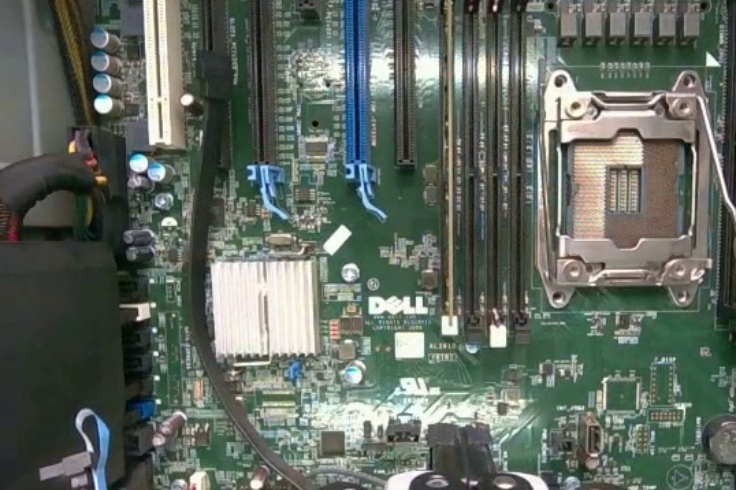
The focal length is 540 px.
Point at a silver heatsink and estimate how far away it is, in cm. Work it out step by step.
Position in the image: (266, 308)
Edges: (212, 311), (317, 307)
Size in the image = √((317 - 212)² + (311 - 307)²) = 105 px
True size ≈ 4.6 cm
Distance = focal length × true size / size in the image = 540 × 4.6 / 105 = 23.7 cm
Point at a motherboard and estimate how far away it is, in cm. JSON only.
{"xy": [519, 174], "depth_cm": 23.3}
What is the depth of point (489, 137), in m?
0.233
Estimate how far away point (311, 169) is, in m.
0.237
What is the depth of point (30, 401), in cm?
16.9
